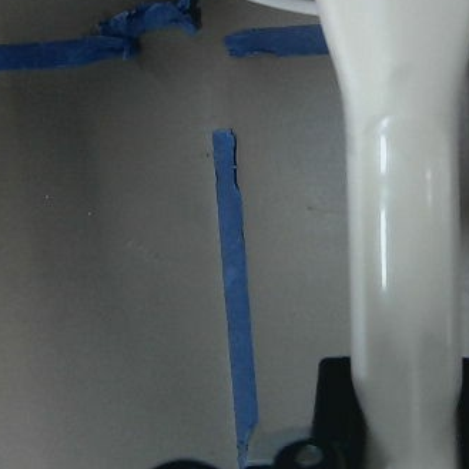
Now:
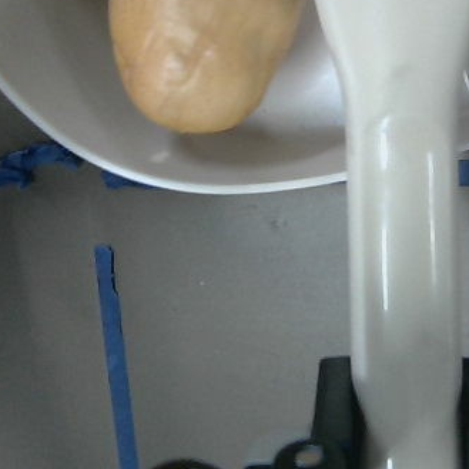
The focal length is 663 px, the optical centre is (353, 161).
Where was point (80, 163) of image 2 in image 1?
[199, 26]
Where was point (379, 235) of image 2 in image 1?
moved
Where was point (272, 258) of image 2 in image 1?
hidden
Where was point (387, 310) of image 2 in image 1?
moved
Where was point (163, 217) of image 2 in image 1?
[301, 90]
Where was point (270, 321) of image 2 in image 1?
hidden
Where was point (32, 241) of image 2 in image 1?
[136, 127]
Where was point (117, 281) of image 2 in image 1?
[240, 174]
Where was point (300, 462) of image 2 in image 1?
on the gripper
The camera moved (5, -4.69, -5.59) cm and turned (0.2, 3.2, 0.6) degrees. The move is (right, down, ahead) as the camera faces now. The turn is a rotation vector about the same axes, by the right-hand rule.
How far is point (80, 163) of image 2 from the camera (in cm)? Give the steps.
Same point in image 1: (199, 26)
Lens distortion: small
Corrected for the turn = (199, 26) rotated by (-0.2, -3.2, -0.6) degrees = (158, 28)
Disparity in y = 28 - 163 = -135 px
Pixels from centre = 28 - 161 = -133 px
Depth = (focal length * move down - pixels from centre * move ahead) / disparity = (663 * (-4.69) - (-133) * (-5.59)) / (-135) = (-3109.47 - 743.47) / (-135) = -3852.94 / (-135) = 28.5 cm
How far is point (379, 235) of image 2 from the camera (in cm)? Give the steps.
Same point in image 1: it moved, so can't triangulate
Estimated depth ≈ 14.0 cm
